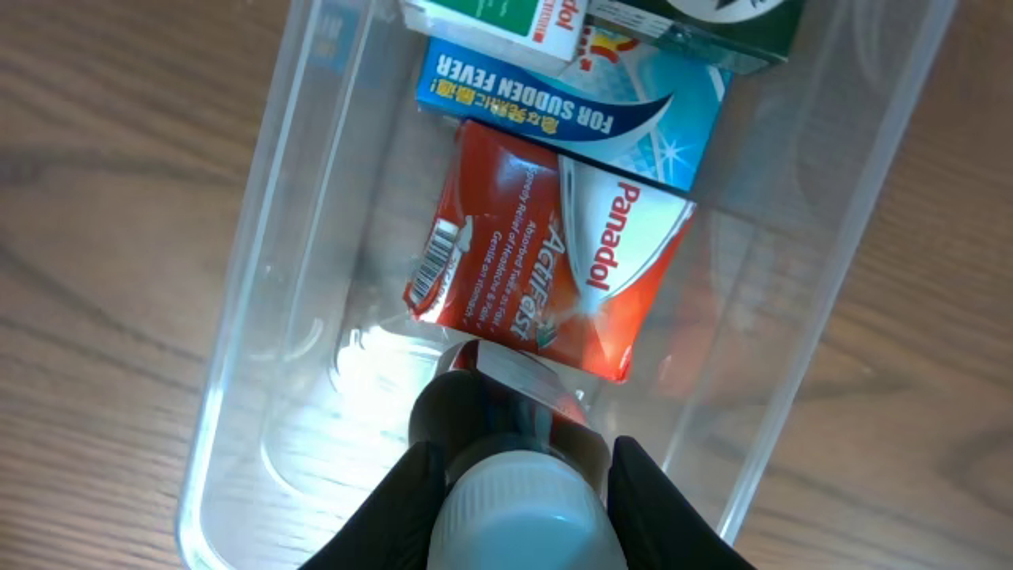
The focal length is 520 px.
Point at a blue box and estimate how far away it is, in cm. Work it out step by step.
Position in the image: (627, 108)
Edges: (430, 40), (710, 132)
Apparent size = sqrt((710 - 430)**2 + (132 - 40)**2) = 295 px
Real size ~ 9.8 cm
Distance = focal length * real size / apparent size = 520 * 9.8 / 295 = 17.3 cm
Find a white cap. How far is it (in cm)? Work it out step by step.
Position in the image: (523, 520)
Edges: (440, 510), (603, 510)
Apparent size = 603 - 440 = 163 px
Real size ~ 2.4 cm
Distance = focal length * real size / apparent size = 520 * 2.4 / 163 = 7.7 cm
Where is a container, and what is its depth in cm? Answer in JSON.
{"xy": [325, 353], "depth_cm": 21.2}
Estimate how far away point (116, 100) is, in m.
0.188
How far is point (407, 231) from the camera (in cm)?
20.7
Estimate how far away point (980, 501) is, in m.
0.258
